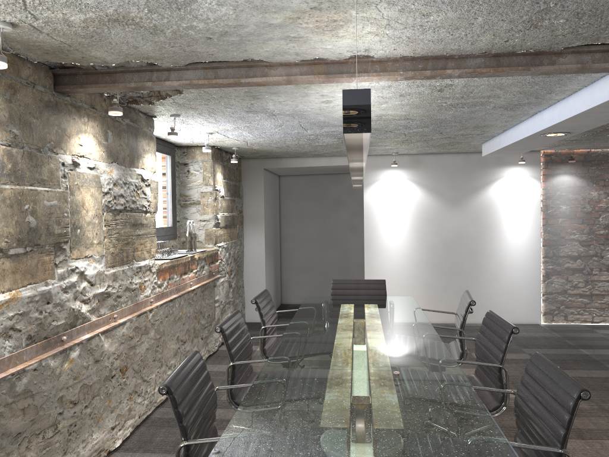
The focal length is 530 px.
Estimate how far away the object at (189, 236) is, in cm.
493.1
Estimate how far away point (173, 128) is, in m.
3.788
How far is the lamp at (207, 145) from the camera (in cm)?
469.3
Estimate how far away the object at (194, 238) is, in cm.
502.3
